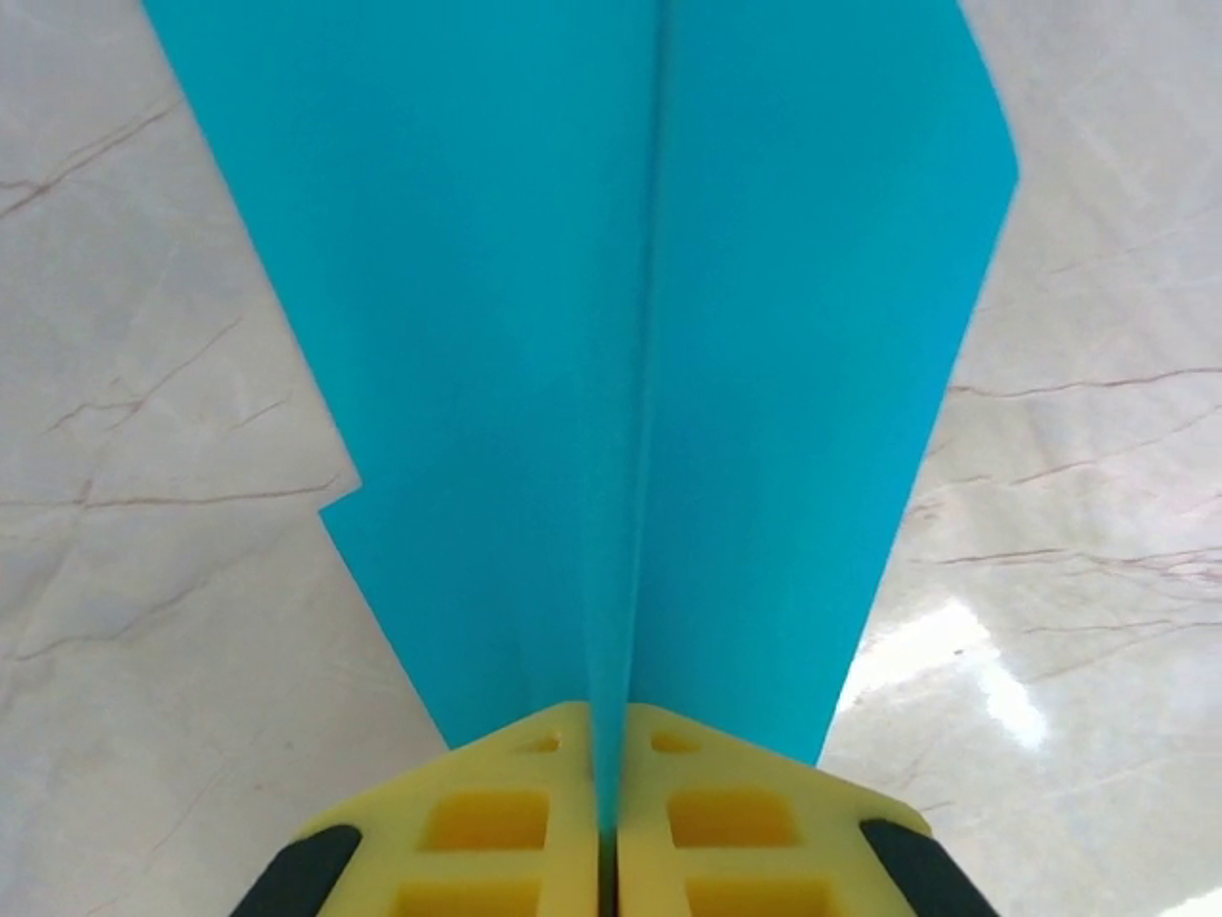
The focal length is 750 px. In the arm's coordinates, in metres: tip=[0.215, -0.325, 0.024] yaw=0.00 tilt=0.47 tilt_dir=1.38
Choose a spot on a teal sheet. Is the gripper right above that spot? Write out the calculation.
Teal sheet: pixel (764, 344)
Going straight down, the gripper lands at: (602, 731)
Gap right in the image ≈ 0.022 m
Gap up in the image ≈ 0.050 m
Image right, in the arm's axes = (cos(yaw), sin(yaw)) = (cos(0.00), sin(0.00)) = (1.000, 0.000)
Image up, in the arm's axes = (-sin(yaw), cos(yaw)) = (0.000, 1.000)
Move = gap right · image right + gap up · image up = 0.022 · (1.000, 0.000) + 0.050 · (0.000, 1.000) = (0.022, 0.050) m
Target = tip + move = (0.215, -0.325) + (0.022, 0.050) = (0.237, -0.275) m
Length of the move = √(0.022² + 0.050²) = 0.055 m
Lined up (within 0.02 m)? 0.055 ≥ 0.02, so no
